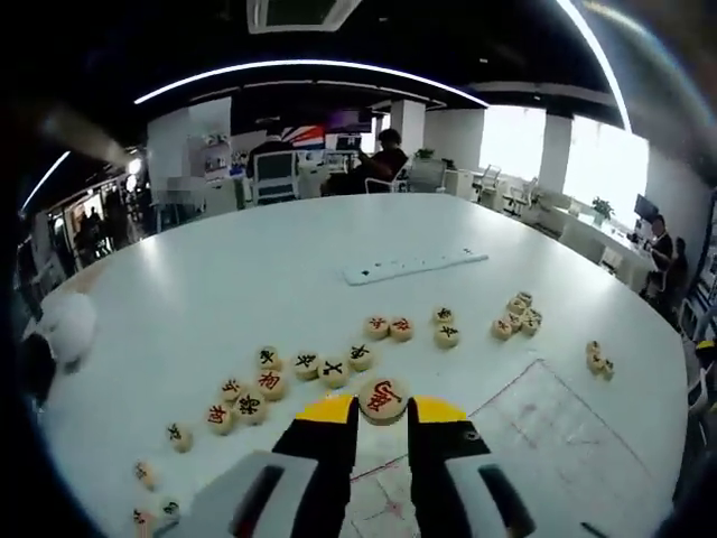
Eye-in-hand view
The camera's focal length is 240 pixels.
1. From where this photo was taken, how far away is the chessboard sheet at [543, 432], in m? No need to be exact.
~0.14 m.
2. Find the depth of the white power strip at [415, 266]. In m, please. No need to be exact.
~0.38 m.
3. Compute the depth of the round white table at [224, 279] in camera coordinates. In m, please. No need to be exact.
~0.33 m.
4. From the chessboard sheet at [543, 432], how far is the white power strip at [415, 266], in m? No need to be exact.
~0.31 m.
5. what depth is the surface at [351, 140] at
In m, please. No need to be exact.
~2.59 m.
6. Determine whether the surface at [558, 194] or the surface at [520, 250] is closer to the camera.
The surface at [520, 250].
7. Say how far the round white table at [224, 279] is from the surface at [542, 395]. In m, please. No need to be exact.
~0.46 m.
